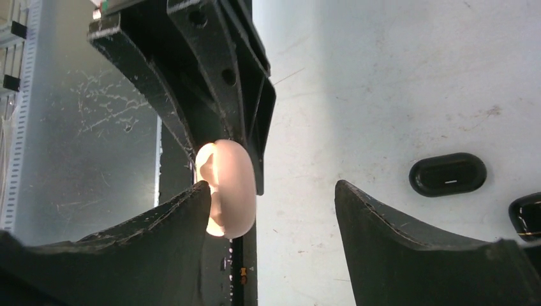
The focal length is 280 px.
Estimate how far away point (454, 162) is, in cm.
26.2
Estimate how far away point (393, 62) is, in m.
0.318
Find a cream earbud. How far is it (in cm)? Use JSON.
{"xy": [224, 168], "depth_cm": 15.4}
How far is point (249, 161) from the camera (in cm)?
16.4
